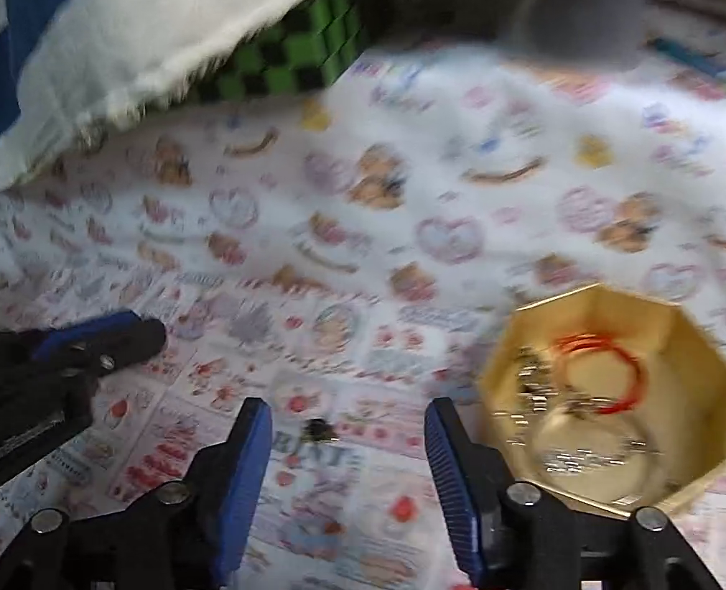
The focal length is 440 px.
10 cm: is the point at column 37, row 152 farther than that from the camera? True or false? true
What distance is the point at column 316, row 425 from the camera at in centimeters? around 21.4 cm
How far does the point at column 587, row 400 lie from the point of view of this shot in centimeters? around 19.4 cm
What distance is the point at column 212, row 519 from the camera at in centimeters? around 7.0 cm
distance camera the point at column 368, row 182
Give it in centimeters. around 21.9 cm
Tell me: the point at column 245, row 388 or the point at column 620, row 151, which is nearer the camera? the point at column 620, row 151
